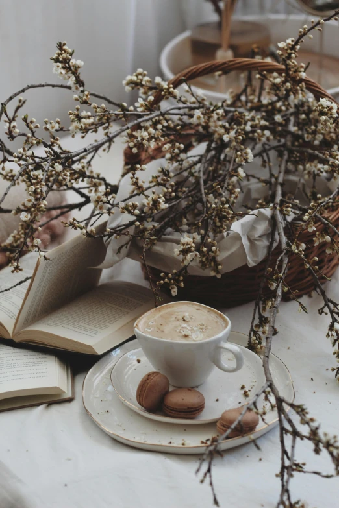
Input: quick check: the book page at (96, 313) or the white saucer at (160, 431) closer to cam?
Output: white saucer
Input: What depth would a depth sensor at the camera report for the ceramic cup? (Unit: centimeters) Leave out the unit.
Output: 85.8
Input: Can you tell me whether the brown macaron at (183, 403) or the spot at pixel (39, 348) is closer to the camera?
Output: brown macaron at (183, 403)
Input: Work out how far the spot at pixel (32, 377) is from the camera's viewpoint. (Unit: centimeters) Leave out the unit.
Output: 92.9
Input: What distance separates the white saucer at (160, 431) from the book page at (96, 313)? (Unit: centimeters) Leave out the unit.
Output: 22.2
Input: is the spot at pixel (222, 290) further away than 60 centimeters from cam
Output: yes
